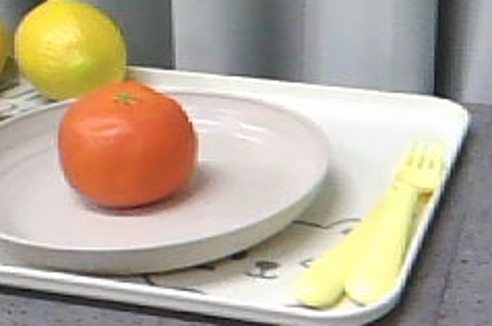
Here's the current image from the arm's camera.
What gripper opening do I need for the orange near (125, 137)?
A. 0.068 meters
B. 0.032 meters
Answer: A.
